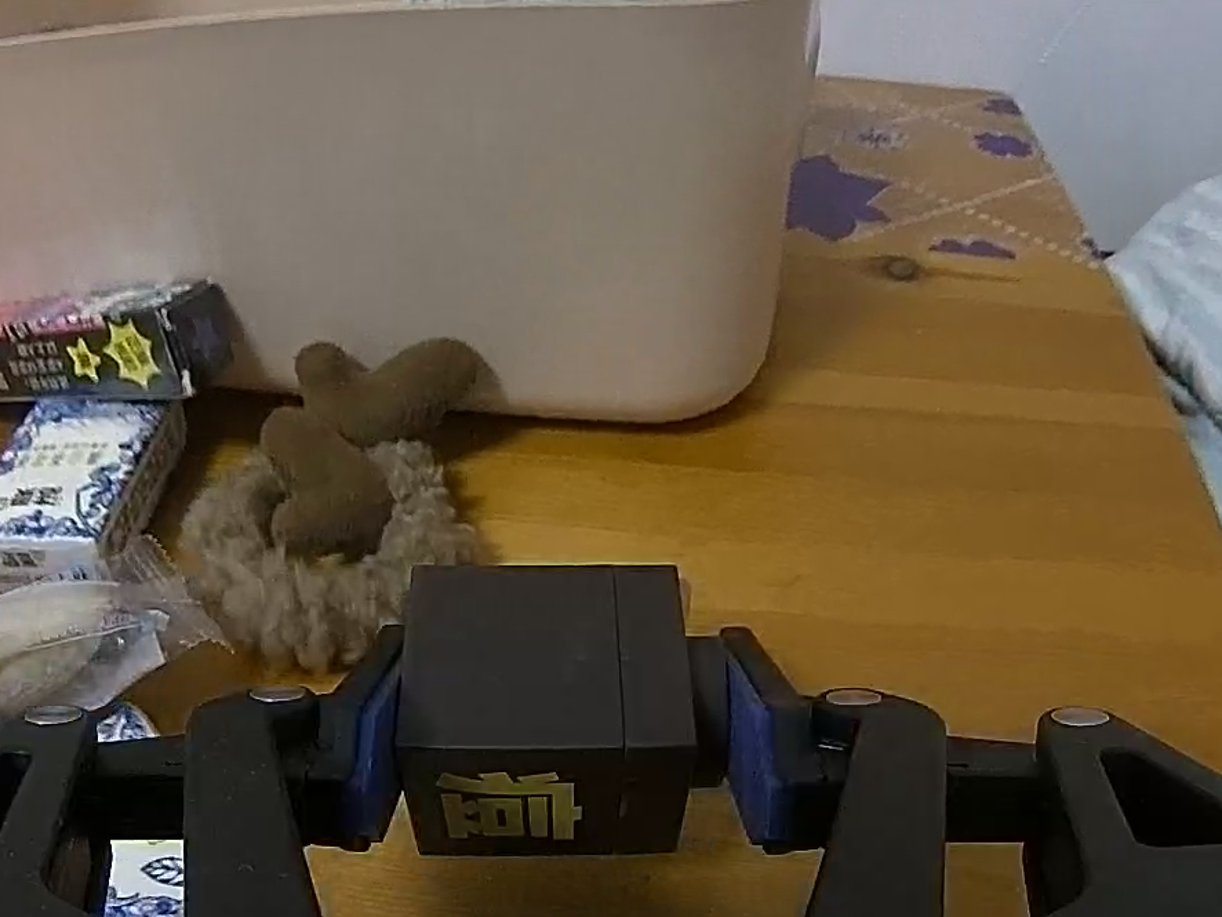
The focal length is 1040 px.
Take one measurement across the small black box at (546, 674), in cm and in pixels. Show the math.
True size ≈ 3.8 cm
Edges: (546, 566), (546, 857)
Size in the image = 857 - 566 = 291 px
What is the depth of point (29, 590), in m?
0.178
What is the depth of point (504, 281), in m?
0.243
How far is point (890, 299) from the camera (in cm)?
32.8
